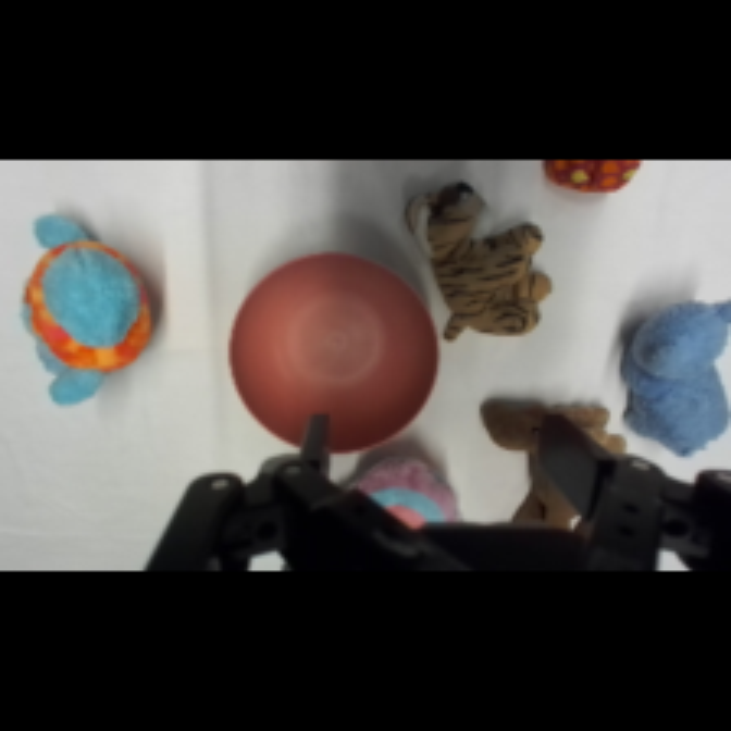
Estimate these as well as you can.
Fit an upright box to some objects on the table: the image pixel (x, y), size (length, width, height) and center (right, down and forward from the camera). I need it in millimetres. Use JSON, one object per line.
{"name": "blue orange turtle plush", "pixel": [86, 308], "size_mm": [146, 98, 94], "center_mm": [-231, -42, 337]}
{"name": "brown plush toy", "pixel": [491, 285], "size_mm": [125, 96, 82], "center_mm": [99, -91, 328]}
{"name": "red bowl", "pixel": [344, 337], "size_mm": [174, 173, 53], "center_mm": [-25, -13, 370]}

